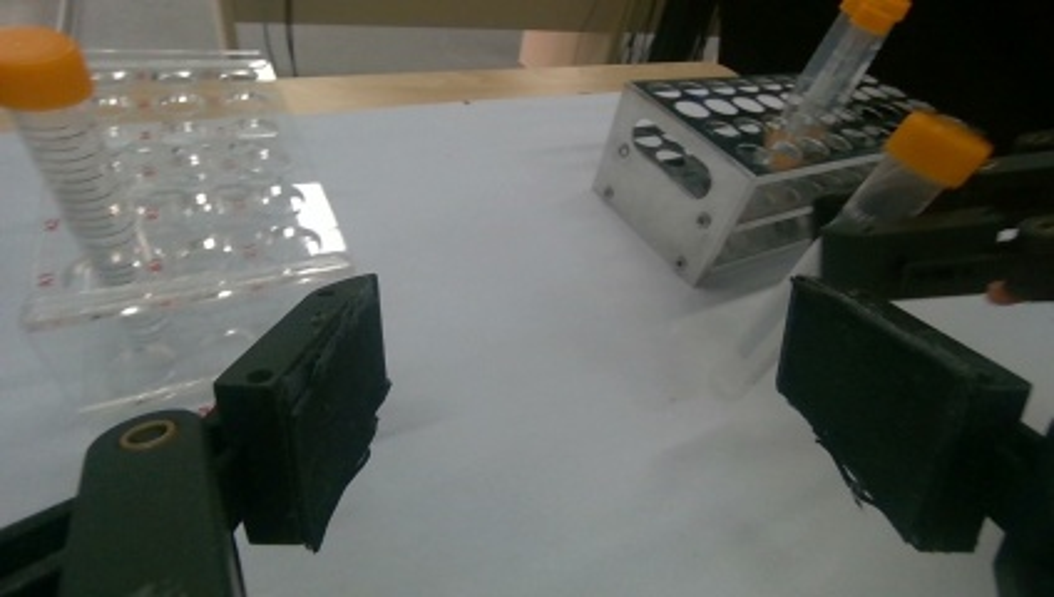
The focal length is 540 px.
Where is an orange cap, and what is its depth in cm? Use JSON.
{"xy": [935, 145], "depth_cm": 13.3}
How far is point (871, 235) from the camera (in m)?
0.14
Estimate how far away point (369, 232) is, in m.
0.28
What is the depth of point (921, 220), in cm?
14.4
